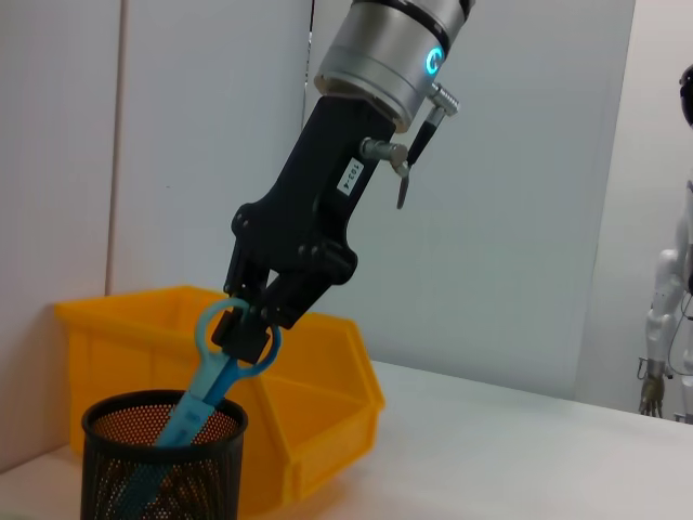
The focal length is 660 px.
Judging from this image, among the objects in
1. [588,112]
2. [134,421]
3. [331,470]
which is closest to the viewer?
[134,421]

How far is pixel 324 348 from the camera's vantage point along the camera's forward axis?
1.737 feet

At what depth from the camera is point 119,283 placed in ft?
1.86

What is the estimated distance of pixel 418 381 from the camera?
2.580 ft

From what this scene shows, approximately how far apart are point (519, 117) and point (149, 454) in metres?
0.64

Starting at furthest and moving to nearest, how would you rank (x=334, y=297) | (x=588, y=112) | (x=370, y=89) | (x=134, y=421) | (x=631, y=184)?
(x=631, y=184)
(x=334, y=297)
(x=588, y=112)
(x=134, y=421)
(x=370, y=89)

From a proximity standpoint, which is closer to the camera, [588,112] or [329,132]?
[329,132]

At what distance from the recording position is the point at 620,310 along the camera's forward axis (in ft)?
7.60

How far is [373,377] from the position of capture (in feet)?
1.71

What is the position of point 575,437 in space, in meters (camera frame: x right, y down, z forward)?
(0.233, 0.172, 0.655)

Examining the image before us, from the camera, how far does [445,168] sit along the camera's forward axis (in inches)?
32.81

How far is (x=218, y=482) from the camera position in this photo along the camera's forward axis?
321mm

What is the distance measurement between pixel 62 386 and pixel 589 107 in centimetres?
62.6

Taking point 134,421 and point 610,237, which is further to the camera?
point 610,237

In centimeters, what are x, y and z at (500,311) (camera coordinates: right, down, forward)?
(20.0, 6.0, 82.0)

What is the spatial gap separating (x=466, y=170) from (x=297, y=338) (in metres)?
0.39

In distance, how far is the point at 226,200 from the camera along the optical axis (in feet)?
2.39

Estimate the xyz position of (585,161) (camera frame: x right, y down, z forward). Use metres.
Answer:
(0.286, -0.118, 0.772)

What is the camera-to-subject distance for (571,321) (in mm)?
789

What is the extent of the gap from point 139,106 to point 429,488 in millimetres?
390

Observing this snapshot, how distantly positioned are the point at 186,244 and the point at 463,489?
346 mm

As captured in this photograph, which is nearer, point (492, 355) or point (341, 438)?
point (341, 438)

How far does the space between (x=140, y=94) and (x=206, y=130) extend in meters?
0.12
